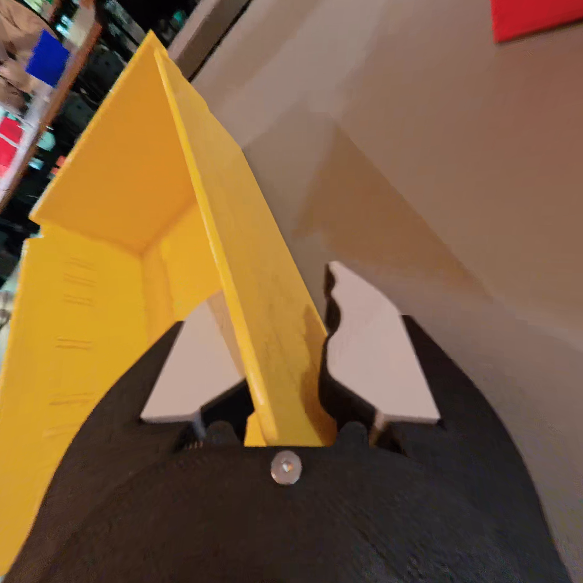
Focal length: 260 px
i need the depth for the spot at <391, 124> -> around 7.1 inches
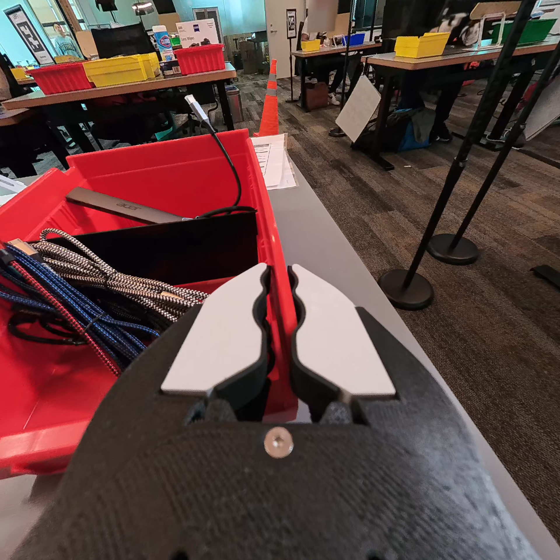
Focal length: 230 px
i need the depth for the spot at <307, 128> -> around 120.7 inches
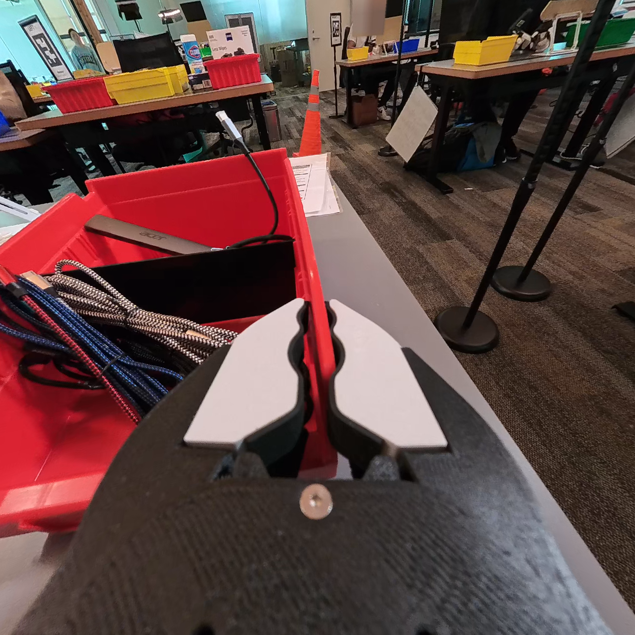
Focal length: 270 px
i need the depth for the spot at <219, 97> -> around 51.0 inches
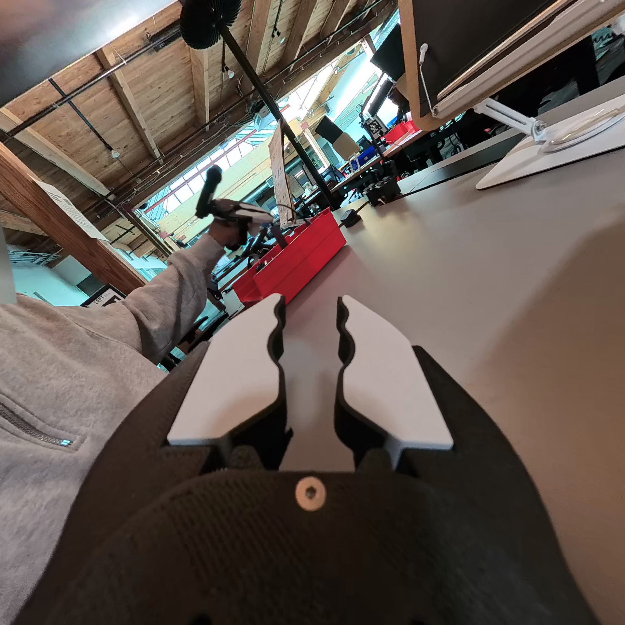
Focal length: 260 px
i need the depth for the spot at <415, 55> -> around 15.8 inches
